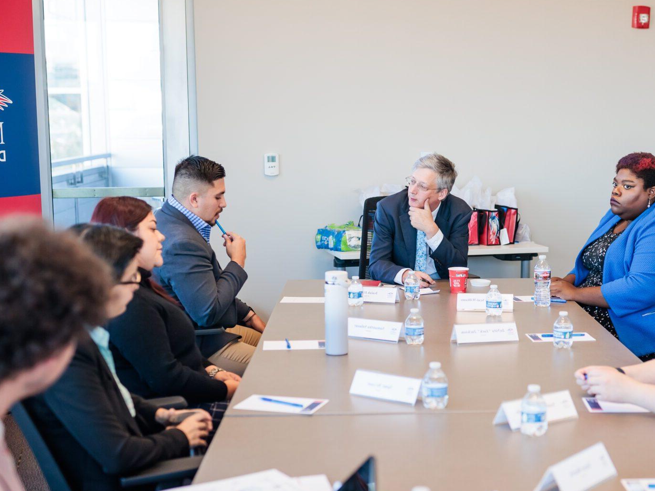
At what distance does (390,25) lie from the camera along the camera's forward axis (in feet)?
19.6

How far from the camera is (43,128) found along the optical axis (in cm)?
595

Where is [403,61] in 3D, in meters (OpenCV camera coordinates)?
(0.48, -1.14, 6.01)

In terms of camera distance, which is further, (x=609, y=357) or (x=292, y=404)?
(x=609, y=357)

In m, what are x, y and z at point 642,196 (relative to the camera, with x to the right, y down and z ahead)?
(1.36, -0.21, 4.07)

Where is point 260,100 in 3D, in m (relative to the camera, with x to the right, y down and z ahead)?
(-0.40, -0.88, 5.98)

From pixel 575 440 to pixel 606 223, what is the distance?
91.6 inches

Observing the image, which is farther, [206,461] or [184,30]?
[184,30]

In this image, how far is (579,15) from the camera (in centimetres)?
605

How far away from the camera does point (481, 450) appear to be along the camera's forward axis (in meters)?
2.16

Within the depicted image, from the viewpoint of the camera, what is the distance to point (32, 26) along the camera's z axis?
5.40 m

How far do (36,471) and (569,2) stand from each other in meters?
4.17

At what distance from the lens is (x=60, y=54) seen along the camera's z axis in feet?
19.5

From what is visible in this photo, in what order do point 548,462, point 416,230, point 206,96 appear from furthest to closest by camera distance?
point 206,96, point 416,230, point 548,462

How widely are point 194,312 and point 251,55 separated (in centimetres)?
240

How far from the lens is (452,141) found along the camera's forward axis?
607 centimetres

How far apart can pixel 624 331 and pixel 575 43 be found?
263 centimetres

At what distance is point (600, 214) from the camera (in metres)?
6.18

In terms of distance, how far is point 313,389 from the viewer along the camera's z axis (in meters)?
2.74

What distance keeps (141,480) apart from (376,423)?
1.92 feet

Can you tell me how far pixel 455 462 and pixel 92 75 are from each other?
4490mm

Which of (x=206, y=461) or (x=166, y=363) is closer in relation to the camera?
(x=206, y=461)

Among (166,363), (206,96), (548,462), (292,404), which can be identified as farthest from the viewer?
(206,96)
